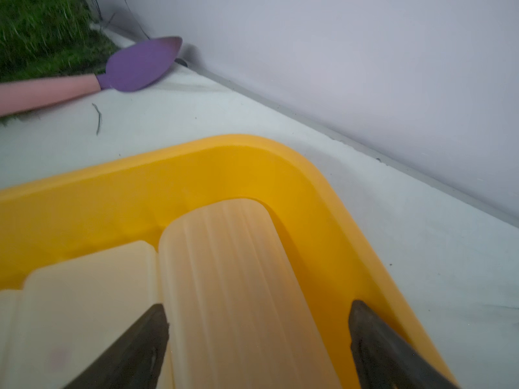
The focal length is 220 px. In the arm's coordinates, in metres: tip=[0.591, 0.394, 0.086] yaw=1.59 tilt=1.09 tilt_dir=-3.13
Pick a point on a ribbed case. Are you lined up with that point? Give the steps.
Ribbed case: pixel (234, 286)
Going straight down, the gripper lands at: (256, 323)
Error right in the image: about -0.014 m
Error up in the image: about 0.018 m
Image right, in the arm's axes = (cos(yaw), sin(yaw)) = (cos(1.59), sin(1.59)) = (-0.019, 1.000)
Image up, in the arm's axes = (-sin(yaw), cos(yaw)) = (-1.000, -0.019)
Move = error right * image right + error up * image up = -0.014 * (-0.019, 1.000) + 0.018 * (-1.000, -0.019) = (-0.018, -0.014) m
Goal = tip + move = (0.591, 0.394) + (-0.018, -0.014) = (0.573, 0.380) m
Distance to move = sqrt((-0.018)^2 + (-0.014)^2) = 0.023 m
Lined up (within 0.02 m)? 0.023 >= 0.02, so no
